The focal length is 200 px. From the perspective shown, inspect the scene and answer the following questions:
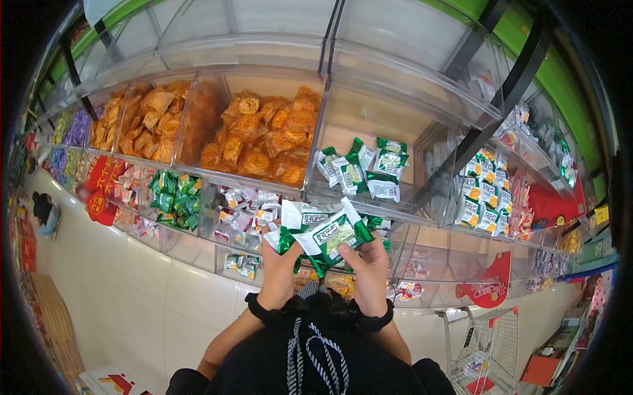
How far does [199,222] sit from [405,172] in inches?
24.79

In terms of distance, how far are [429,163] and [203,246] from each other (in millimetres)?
1013

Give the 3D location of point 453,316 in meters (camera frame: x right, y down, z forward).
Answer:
(1.154, 0.962, 1.196)

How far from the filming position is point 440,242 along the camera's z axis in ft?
2.33

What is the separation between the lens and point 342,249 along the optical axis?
0.885 ft

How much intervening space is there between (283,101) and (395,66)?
355 mm

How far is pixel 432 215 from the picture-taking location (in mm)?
459

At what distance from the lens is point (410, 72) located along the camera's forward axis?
20.3cm

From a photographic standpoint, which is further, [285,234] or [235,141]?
[235,141]

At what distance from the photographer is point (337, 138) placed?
21.80 inches

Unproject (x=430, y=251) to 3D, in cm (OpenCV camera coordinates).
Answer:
(52.8, 22.8, 80.0)

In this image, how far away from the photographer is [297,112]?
1.525ft

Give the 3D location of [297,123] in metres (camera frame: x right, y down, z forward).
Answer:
(-0.040, -0.181, 0.445)

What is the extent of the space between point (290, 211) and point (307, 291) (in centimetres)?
23.1

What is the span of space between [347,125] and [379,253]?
0.41 m

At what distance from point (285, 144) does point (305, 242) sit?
0.28 meters

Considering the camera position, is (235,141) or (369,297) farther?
(235,141)

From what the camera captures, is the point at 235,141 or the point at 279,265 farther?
the point at 235,141

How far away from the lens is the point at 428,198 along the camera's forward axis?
50.4 cm

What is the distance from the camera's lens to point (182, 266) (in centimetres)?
115.9

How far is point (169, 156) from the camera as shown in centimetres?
38.0
